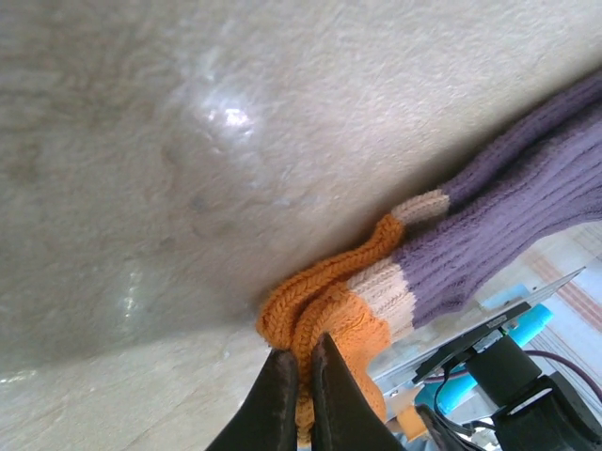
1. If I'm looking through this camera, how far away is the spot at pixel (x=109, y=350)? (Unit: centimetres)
Maybe 7.0 cm.
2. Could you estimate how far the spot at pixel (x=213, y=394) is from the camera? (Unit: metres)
Approximately 0.118 m.
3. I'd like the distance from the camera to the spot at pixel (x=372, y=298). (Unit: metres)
Somewhere near 0.088 m.
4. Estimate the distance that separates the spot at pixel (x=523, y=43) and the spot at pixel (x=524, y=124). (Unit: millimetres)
Roughly 22 mm.
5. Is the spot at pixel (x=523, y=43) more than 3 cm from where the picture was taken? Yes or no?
yes
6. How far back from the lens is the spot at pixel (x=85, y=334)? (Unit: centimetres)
6.3 cm or so.
